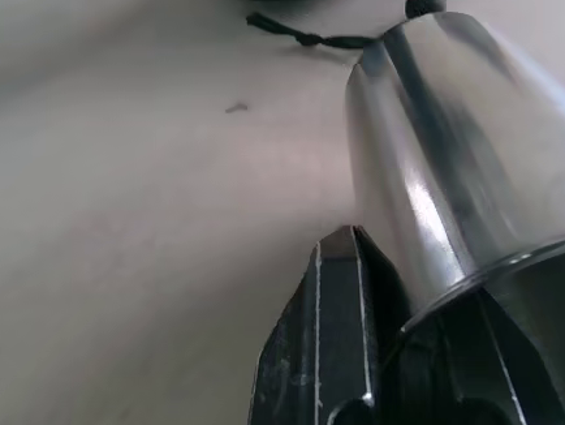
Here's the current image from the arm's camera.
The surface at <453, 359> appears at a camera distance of 6 cm.
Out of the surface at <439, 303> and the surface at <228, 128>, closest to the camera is the surface at <439, 303>.
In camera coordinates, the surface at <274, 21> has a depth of 20 cm.
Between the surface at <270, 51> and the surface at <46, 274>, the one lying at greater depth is the surface at <270, 51>.
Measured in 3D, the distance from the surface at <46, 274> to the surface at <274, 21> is 13 cm.
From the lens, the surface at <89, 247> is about 14 cm away.
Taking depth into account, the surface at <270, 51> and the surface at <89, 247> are 10 cm apart.
